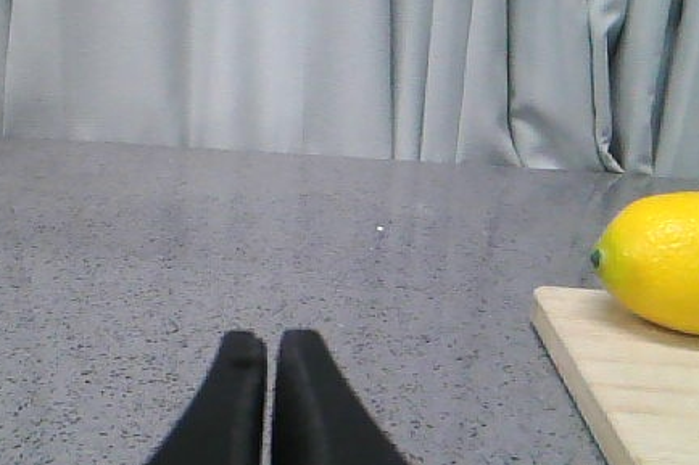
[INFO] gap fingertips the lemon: 288 millimetres
